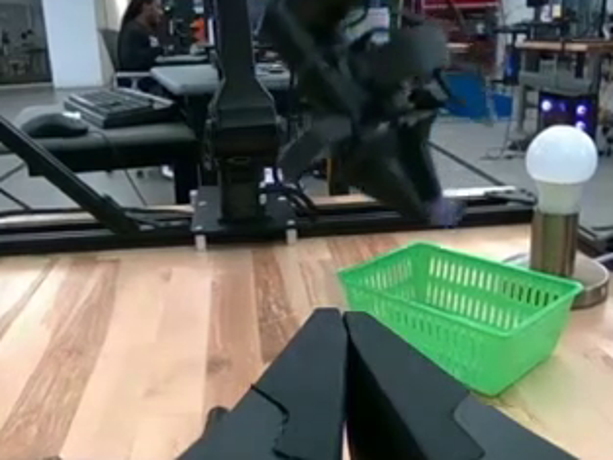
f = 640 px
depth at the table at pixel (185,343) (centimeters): 51.8
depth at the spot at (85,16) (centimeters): 433.6
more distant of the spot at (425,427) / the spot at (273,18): spot at (273,18)
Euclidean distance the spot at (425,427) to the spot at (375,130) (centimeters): 41.4
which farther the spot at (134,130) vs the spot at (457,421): spot at (134,130)
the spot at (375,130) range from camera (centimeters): 46.8
